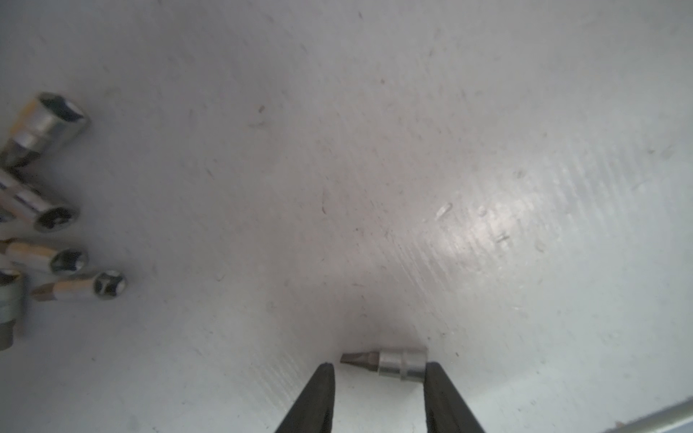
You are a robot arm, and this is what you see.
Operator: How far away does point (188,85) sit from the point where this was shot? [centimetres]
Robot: about 7.7cm
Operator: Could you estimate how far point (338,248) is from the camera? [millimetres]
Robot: about 87mm
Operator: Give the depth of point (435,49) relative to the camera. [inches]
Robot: about 2.8in
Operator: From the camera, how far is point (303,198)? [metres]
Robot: about 0.084m
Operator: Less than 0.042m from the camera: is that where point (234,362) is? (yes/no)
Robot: no
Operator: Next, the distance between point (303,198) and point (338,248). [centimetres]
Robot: about 2.1cm
